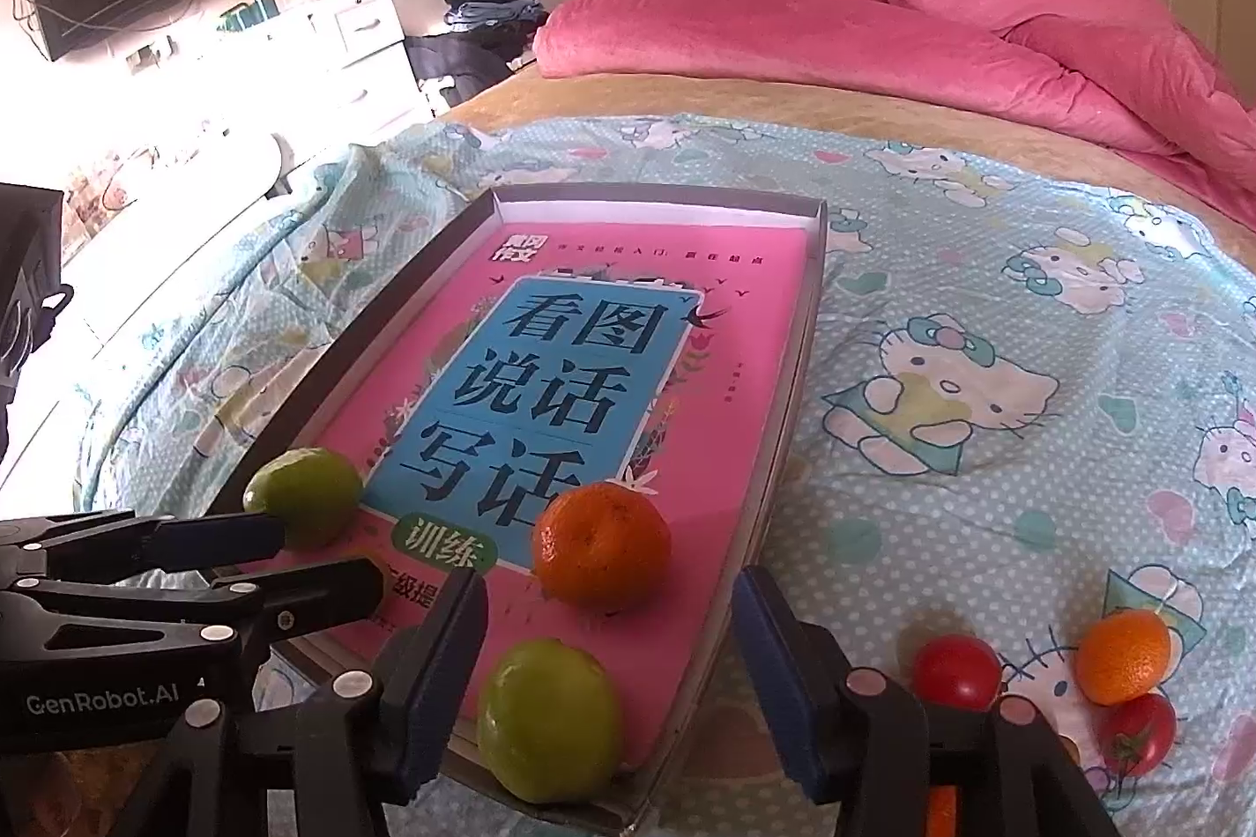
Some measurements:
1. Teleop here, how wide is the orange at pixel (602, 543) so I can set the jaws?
1.7 inches
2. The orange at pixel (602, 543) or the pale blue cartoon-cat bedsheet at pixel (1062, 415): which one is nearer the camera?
the orange
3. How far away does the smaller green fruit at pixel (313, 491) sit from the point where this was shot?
7.6 inches
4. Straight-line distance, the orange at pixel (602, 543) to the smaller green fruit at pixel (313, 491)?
4.9 inches
